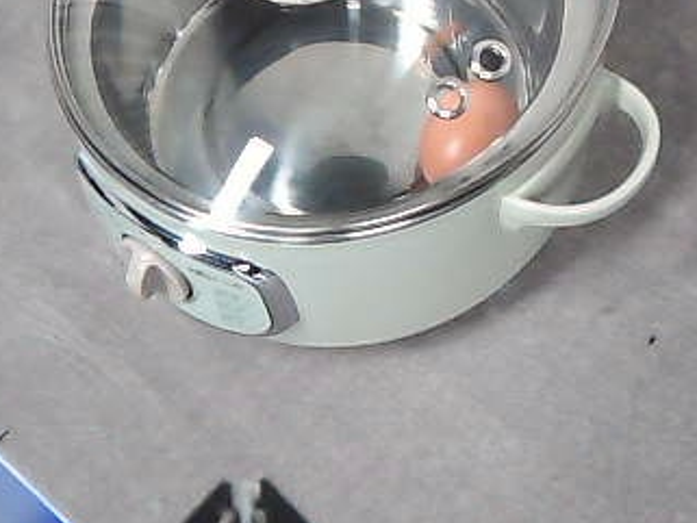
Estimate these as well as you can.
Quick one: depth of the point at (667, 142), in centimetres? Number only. 53.8
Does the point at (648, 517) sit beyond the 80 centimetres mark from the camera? no
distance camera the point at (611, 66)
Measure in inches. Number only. 22.1
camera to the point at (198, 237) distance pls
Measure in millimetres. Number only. 390
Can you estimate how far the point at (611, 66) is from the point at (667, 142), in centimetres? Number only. 5.5
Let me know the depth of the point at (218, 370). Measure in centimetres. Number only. 50.1
